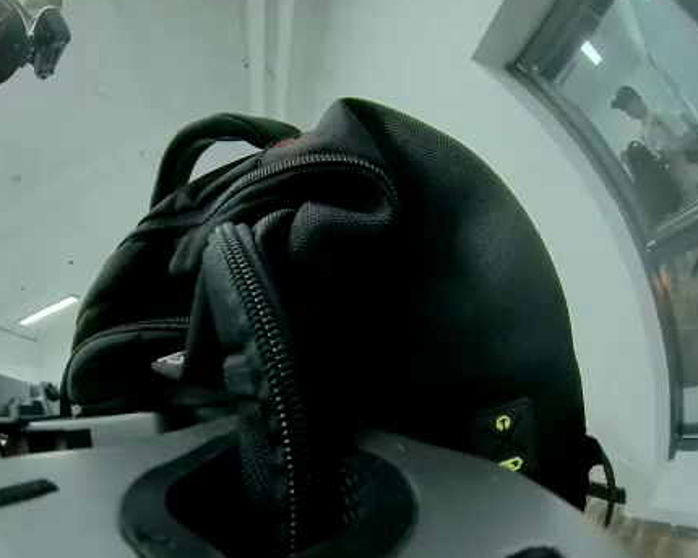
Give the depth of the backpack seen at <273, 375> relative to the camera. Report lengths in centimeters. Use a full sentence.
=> The backpack seen at <273, 375> is at a depth of 7.8 cm.
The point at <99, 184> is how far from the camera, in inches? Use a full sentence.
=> Relative to the camera, the point at <99, 184> sits at a depth of 62.3 in.
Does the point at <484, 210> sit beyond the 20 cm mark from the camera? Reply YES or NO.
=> NO
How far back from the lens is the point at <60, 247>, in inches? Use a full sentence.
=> The z-distance from the camera to the point at <60, 247> is 66.6 in.
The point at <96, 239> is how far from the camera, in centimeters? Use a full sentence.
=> The point at <96, 239> has a depth from the camera of 201.9 cm.
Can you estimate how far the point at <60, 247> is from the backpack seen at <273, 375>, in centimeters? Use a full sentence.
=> The point at <60, 247> lies at a distance from the backpack seen at <273, 375> of about 379.8 cm.
